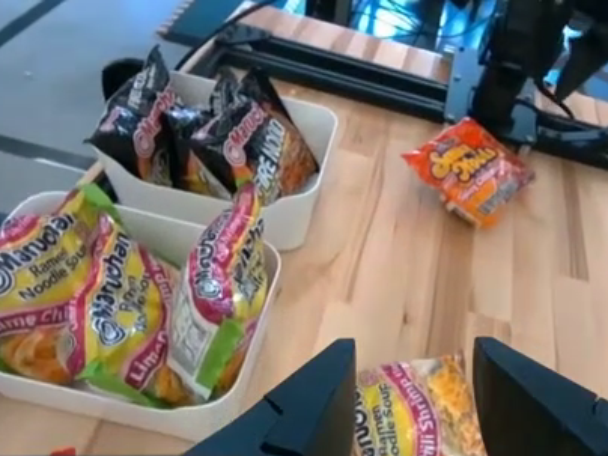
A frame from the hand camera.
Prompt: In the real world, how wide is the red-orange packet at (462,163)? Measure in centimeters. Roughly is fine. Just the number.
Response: 11

